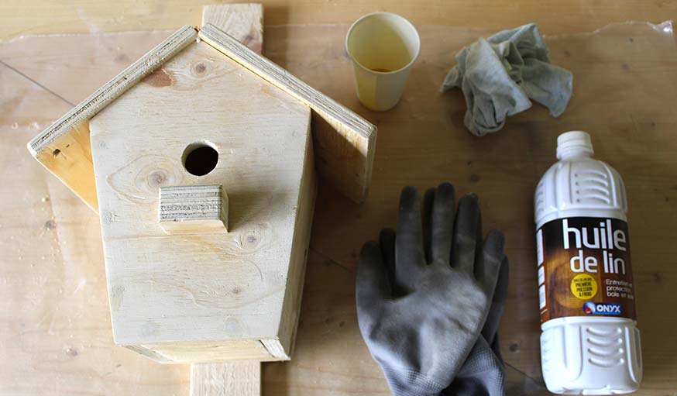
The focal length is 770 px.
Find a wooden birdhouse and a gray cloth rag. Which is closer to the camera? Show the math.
Wooden birdhouse: pixel (205, 194), depth ≈ 58.0 cm
Gray cloth rag: pixel (507, 79), depth ≈ 74.1 cm
Depths: 58.0 < 74.1
Answer: wooden birdhouse
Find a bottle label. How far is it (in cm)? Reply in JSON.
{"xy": [584, 268], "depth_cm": 67.5}
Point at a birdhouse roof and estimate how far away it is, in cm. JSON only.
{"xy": [328, 119], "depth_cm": 62.9}
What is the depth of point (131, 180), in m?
0.619
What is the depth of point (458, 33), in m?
0.816
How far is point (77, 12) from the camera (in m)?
0.834
